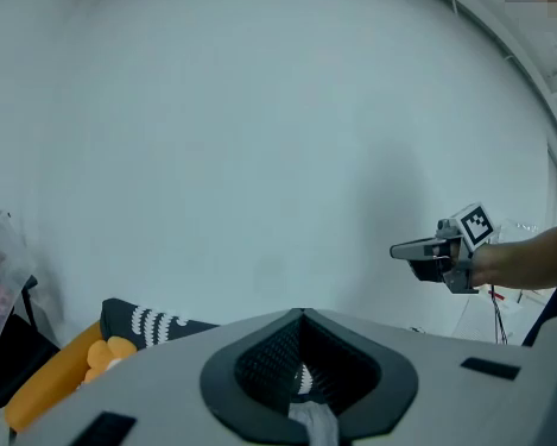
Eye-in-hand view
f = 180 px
**What is the distance between the camera and point column 140, row 236?**
61.9 cm

**Tell me how far into the scene point column 187, row 124 sits, measured from the camera.**
56.7 cm

**I need to know if point column 328, row 250 is closer than 27 cm to the camera.**
No

**Does point column 201, row 62 appear closer to the camera than point column 149, row 296 in this picture?**
Yes

**distance from camera to point column 188, row 253?**
63.1 cm

**Find the depth of point column 149, row 328.**
59.3 cm

**What's the spatial distance between point column 140, row 236 and point column 188, row 253?**
21.2 cm

